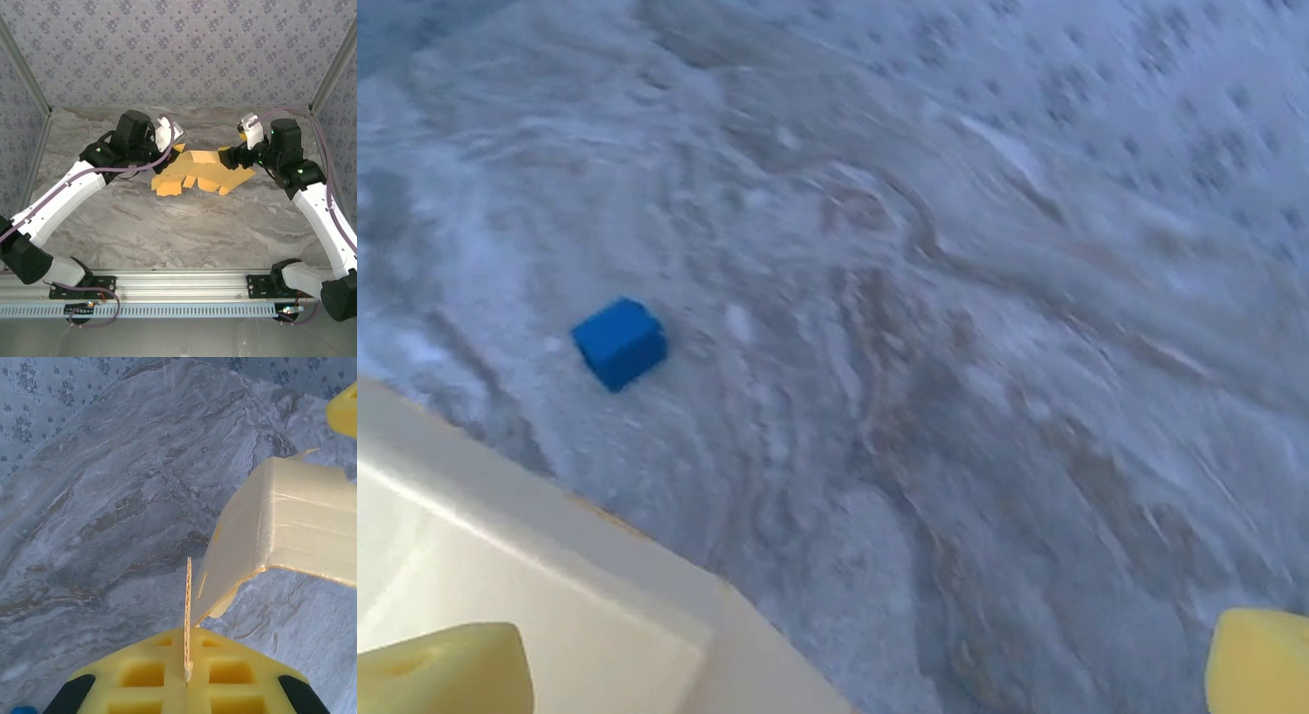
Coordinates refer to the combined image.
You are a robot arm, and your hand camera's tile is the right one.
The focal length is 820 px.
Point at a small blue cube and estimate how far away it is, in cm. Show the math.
Pixel: (619, 345)
Endpoints: (586, 365), (657, 318)
Span in pixels = √((657 − 586)² + (365 − 318)²) = 85 px
Physical span ≈ 4.7 cm
Depth = focal length × physical span / span in pixels = 820 × 4.7 / 85 = 45.3 cm
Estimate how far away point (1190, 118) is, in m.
0.529
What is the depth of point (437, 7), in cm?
76.8
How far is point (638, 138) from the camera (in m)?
0.620
